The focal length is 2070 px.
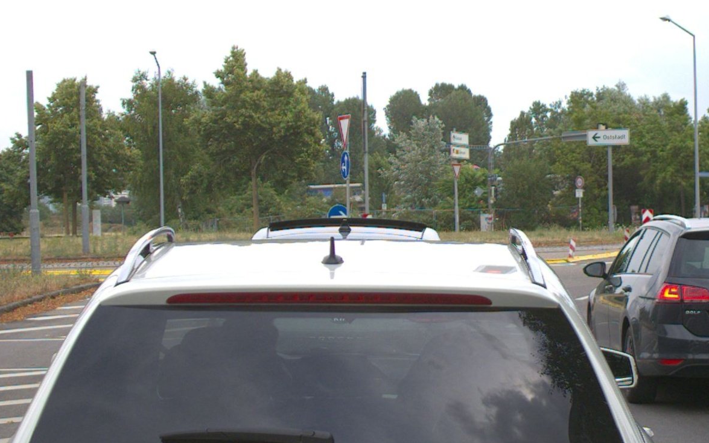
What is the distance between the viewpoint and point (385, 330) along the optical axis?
4.53 meters

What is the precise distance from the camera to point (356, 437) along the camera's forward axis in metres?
4.34

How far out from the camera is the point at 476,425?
4461mm

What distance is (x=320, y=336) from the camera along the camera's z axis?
4464 millimetres

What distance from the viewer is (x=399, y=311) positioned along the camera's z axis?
460 centimetres

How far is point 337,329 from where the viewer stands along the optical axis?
4.53m
